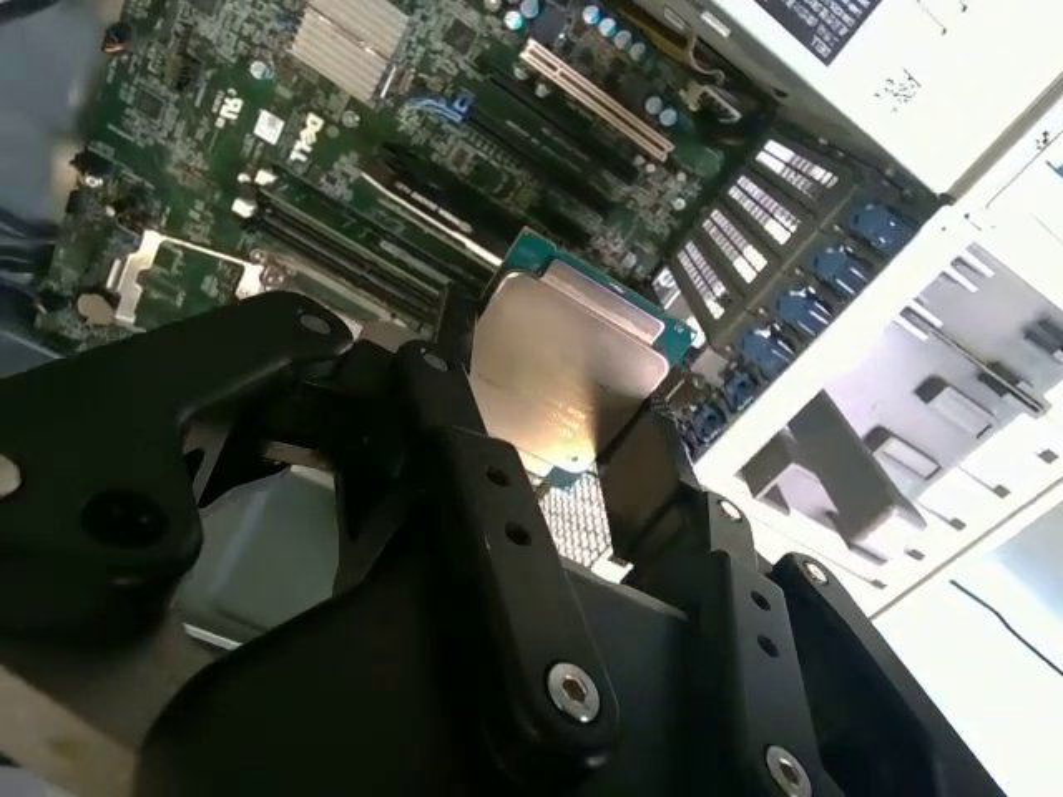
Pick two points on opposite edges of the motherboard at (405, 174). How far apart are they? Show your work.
Physical span ≈ 33.6 cm
Edge pixels: (78, 174), (726, 174)
Apparent span = 726 - 78 = 648 px
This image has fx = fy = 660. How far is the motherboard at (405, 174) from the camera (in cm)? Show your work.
Distance = focal length * physical span / apparent span = 660 * 33.6 / 648 = 34.2 cm
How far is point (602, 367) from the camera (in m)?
0.147
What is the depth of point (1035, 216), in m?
0.387
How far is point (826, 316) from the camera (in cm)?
24.4
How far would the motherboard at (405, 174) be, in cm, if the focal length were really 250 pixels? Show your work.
Distance = focal length * physical span / apparent span = 250 * 33.6 / 648 = 13.0 cm
